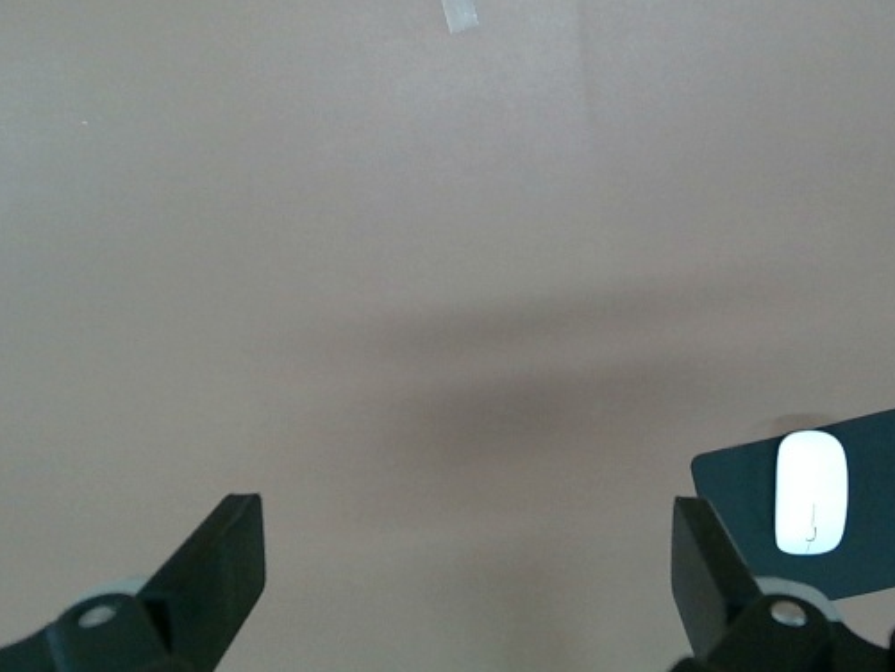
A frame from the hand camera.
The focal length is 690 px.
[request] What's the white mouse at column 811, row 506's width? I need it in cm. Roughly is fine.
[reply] 6
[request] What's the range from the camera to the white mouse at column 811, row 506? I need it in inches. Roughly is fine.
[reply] 23
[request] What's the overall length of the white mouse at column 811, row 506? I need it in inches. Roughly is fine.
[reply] 4
